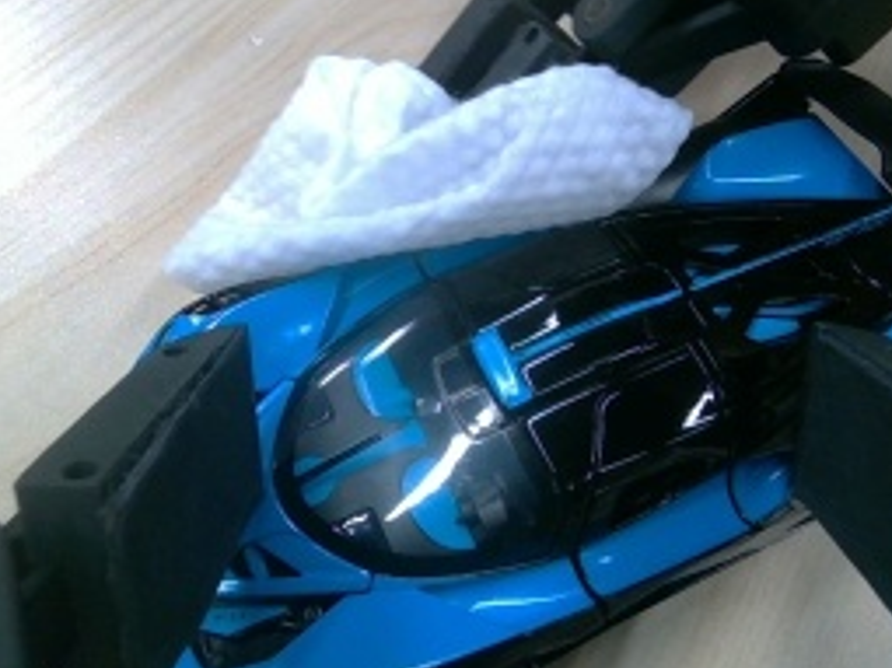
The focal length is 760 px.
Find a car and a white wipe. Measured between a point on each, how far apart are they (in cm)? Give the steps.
Car: pixel (529, 386), depth ~ 9.9 cm
White wipe: pixel (390, 169), depth ~ 11.3 cm
Difference across the image ~ 3.7 cm
Depth difference = 11.3 - 9.9 = 1.4 cm
Distance = sqrt(difference across the image**2 + depth difference**2) = sqrt(3.7**2 + 1.4**2) = 4.0 cm
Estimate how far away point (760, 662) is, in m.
0.11
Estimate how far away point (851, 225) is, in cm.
11.9
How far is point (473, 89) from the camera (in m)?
0.13
